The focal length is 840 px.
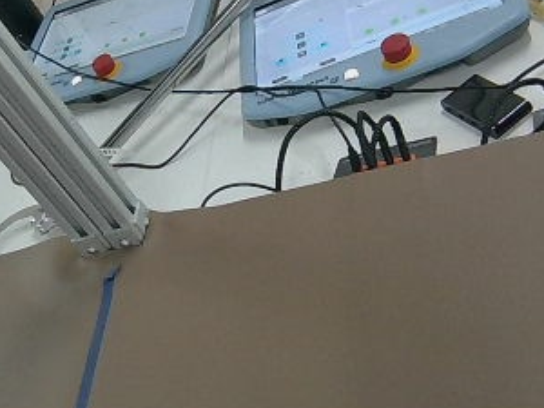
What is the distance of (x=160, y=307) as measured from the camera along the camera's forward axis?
2.111ft

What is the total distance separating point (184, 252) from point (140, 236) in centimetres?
4.2

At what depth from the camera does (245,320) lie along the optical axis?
0.603 m

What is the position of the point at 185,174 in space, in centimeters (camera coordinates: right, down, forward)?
(-9.4, -3.2, 90.5)

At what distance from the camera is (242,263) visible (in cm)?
63.9

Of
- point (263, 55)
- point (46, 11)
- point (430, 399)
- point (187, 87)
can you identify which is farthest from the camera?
point (46, 11)

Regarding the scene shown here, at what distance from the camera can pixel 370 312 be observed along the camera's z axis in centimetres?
56.4

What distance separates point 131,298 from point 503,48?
17.17 inches

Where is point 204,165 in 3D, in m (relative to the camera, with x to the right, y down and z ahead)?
(-0.073, -0.041, 0.901)

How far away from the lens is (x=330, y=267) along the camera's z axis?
604 millimetres

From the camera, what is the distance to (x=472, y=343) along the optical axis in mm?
522

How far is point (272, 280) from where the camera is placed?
2.022 ft

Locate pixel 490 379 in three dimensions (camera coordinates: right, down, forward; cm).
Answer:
(12.7, 10.3, 50.2)

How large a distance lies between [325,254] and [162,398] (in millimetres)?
155

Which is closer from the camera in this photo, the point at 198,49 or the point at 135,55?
the point at 198,49

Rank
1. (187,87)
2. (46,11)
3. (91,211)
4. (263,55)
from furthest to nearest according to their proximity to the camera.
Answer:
(46,11) → (187,87) → (263,55) → (91,211)

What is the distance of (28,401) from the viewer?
636mm

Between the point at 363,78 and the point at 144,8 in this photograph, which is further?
the point at 144,8

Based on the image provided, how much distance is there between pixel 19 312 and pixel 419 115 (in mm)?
414

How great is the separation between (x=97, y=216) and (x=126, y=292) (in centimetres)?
6.6

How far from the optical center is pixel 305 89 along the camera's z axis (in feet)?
2.816

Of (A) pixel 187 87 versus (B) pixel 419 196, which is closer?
(B) pixel 419 196

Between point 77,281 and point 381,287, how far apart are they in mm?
269
